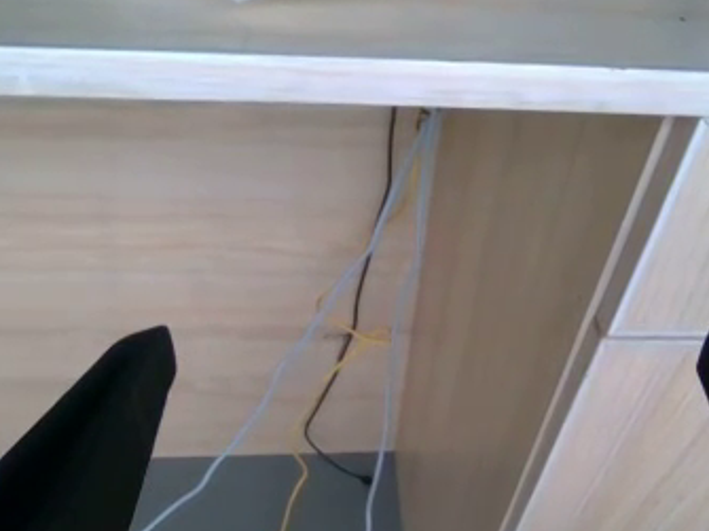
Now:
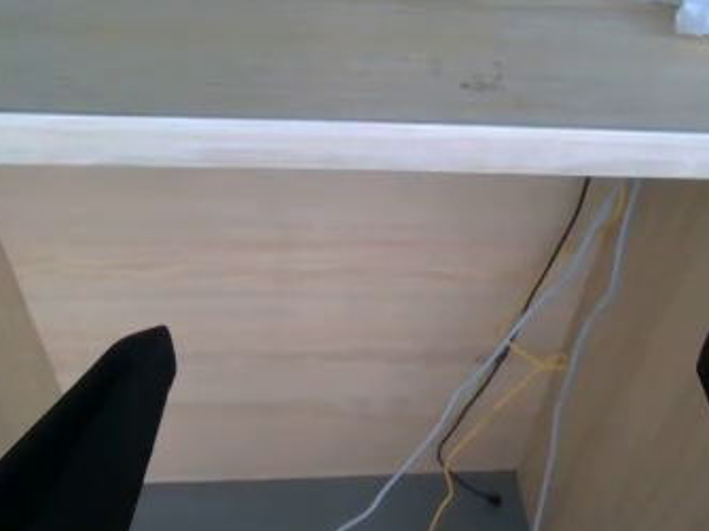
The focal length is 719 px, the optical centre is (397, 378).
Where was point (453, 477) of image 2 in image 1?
[320, 457]
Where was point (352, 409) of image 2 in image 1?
[211, 386]
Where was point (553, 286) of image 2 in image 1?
[383, 261]
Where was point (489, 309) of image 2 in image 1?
[327, 285]
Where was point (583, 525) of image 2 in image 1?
[420, 503]
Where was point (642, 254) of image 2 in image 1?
[442, 226]
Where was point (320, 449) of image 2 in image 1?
[188, 427]
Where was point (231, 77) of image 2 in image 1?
out of view
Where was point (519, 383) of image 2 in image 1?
[375, 362]
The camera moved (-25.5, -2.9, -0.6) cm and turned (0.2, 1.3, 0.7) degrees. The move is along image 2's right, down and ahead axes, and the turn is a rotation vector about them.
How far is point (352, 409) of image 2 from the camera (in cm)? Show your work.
In image 1: (211, 386)
Lens distortion: small
With the camera's turn undone = (211, 386) rotated by (-0.2, -1.3, -0.7) degrees = (194, 391)
Shift in x = 194 - 352 = -158 px
Pixels from centre = 194 - 397 = -203 px
Depth = (focal length * move right - pixels from centre * move ahead) / shift = (719 * (-25.5) - (-203) * (-0.6)) / (-158) = (-18334.5 - 121.8) / (-158) = -18456.3 / (-158) = 116.8 cm
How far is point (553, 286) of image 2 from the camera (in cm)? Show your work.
In image 1: (383, 261)
Lens distortion: small
With the camera's turn undone = (383, 261) rotated by (-0.2, -1.3, -0.7) degrees = (365, 264)
Shift in x = 365 - 553 = -188 px
Pixels from centre = 365 - 397 = -32 px
Depth = (focal length * move right - pixels from centre * move ahead) / shift = (719 * (-25.5) - (-32) * (-0.6)) / (-188) = (-18334.5 - 19.2) / (-188) = -18353.7 / (-188) = 97.6 cm
